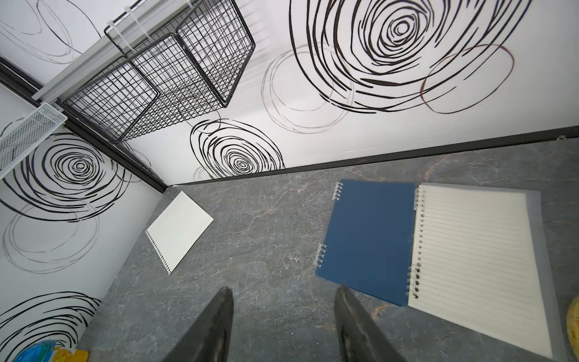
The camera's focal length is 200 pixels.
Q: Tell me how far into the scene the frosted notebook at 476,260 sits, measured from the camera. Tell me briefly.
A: I'd say 304 mm.
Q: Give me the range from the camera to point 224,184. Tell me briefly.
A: Roughly 678 mm from the viewpoint.
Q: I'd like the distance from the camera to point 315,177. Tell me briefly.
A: 529 mm, roughly.
